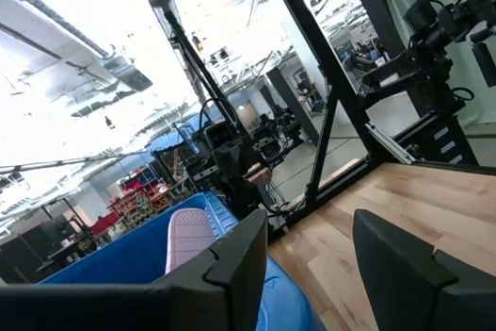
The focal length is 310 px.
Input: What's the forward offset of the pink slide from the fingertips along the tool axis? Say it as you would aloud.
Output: two hundred forty-six millimetres
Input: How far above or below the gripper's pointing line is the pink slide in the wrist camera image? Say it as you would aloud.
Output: one hundred forty-eight millimetres down
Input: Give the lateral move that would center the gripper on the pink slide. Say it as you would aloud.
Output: one hundred forty millimetres left
